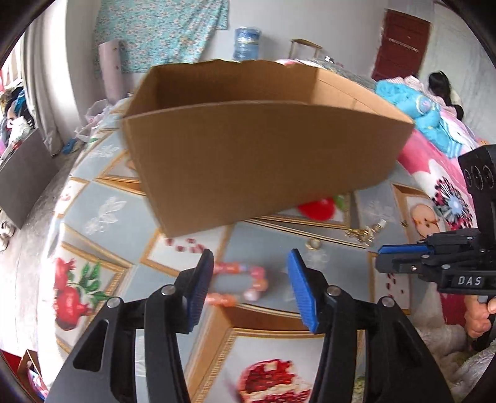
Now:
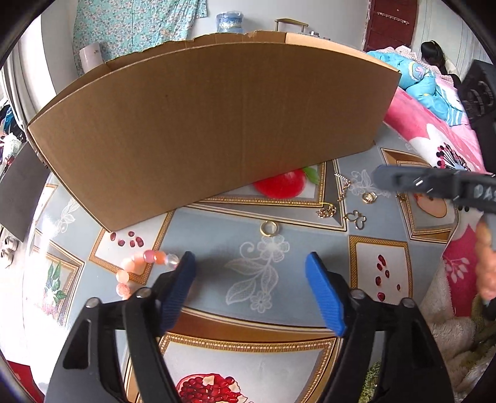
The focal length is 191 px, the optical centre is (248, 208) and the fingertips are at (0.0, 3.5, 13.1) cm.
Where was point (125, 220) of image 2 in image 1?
[186, 229]
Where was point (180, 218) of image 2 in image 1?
[241, 231]
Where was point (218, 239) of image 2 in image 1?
[274, 250]
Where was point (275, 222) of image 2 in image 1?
[316, 239]
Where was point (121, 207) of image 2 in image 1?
[185, 217]
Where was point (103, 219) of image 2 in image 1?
[168, 226]
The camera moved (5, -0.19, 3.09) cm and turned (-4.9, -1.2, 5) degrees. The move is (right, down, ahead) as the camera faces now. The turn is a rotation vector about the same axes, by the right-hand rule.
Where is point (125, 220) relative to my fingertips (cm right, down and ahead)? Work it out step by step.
In image 1: (186, 229)
Lens distortion: too large to triangulate
Depth by eye ≈ 12.7 cm
Right of the camera ≈ -9.7 cm
Down from the camera ≈ 0.9 cm
From the fingertips = (right, down, depth) - fingertips = (-9.7, 0.9, 12.7) - (0.0, 3.5, 13.1) = (-9.7, -2.6, -0.4) cm
Between the fingers? no
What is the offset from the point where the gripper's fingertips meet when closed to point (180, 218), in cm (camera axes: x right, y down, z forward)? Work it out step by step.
In image 1: (241, 231)
Lens distortion: small
Without the rotation = (241, 231) rotated by (4.9, 1.2, -5) degrees = (246, 215)
Parallax in x = 246 - 180 = 66 px
Pixels from centre = 246 - 248 = -2 px
Depth = (focal length × move right - pixels from centre × move ahead) / parallax = (191 × 5 - (-2) × 3.09) / 66 = (955 - (-6.18)) / 66 = 961.18 / 66 = 14.6 cm
Right of the camera ≈ -5.4 cm
Down from the camera ≈ 0.8 cm
From the fingertips = (right, down, depth) - fingertips = (-5.4, 0.8, 14.6) - (0.0, 3.5, 13.1) = (-5.4, -2.7, 1.5) cm
Between the fingers? no
